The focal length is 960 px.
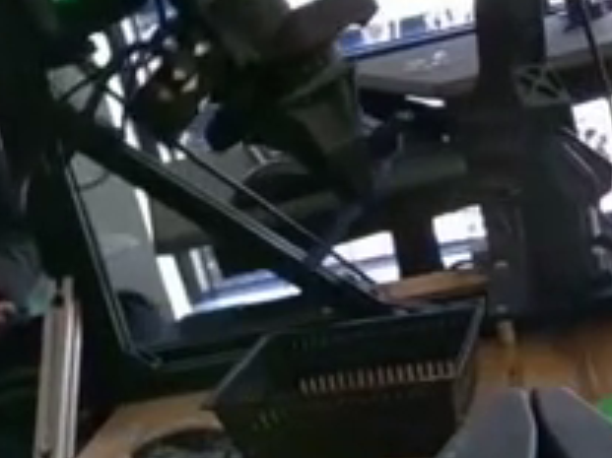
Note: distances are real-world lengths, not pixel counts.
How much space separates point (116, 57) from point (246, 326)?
11.37 inches

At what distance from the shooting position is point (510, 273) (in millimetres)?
696

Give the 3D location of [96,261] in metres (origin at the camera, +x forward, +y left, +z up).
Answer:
(0.740, 0.151, -0.025)

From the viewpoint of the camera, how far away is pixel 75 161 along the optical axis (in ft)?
2.400

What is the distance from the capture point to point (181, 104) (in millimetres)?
533

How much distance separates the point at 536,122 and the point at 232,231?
238mm

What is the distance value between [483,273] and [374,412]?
11.49 inches

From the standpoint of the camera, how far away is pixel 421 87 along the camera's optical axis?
3.672 ft

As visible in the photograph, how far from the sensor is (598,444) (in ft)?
0.278

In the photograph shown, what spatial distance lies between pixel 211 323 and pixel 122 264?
100 millimetres

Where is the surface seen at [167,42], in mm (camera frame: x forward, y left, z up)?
(541, 72, 100)

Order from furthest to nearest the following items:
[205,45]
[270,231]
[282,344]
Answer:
[270,231] → [282,344] → [205,45]

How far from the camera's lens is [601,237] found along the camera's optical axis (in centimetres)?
69.0

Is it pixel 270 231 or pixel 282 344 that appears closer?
pixel 282 344

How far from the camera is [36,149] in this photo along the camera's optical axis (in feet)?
2.363

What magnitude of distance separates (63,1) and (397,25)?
2837mm

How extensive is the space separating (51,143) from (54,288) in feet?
0.350

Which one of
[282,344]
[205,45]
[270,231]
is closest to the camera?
[205,45]

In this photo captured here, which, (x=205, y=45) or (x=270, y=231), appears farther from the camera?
(x=270, y=231)

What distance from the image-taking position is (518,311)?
2.209ft

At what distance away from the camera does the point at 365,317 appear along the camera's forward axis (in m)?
0.712

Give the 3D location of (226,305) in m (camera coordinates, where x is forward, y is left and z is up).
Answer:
(0.874, 0.067, -0.069)
